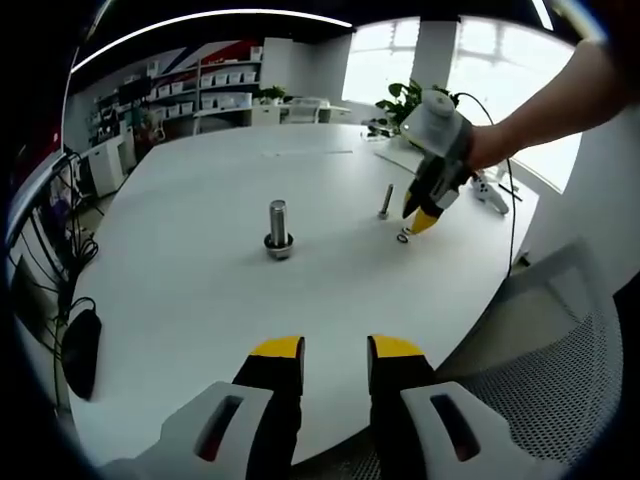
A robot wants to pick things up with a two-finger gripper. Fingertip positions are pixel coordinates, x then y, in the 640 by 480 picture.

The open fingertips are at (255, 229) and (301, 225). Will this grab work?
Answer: Yes

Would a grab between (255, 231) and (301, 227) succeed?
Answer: Yes

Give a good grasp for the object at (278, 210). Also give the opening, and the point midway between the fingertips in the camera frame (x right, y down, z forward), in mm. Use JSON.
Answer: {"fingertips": [[261, 229], [295, 227]], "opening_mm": 39, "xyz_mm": [-59, -17, 235]}

